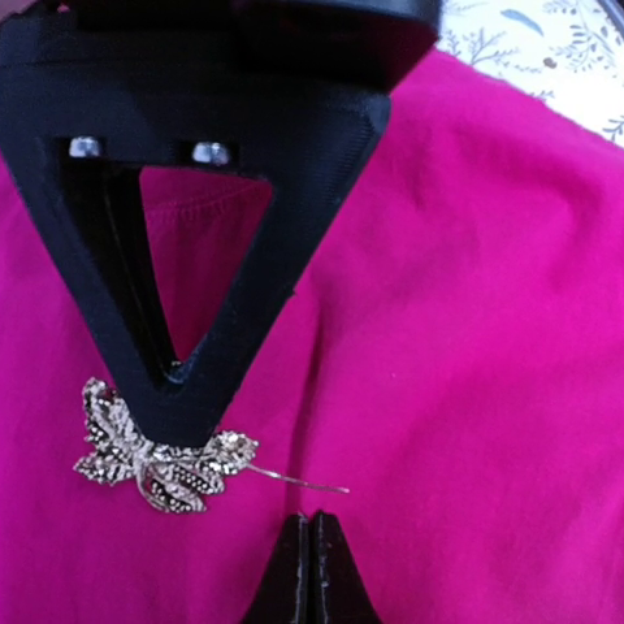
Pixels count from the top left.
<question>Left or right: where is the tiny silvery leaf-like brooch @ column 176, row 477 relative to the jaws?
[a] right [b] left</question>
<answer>b</answer>
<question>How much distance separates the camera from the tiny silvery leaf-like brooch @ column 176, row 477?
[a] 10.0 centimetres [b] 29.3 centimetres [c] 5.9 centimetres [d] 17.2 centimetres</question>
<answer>a</answer>
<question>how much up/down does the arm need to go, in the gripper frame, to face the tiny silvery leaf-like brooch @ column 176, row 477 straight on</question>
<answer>up 0.6 centimetres</answer>
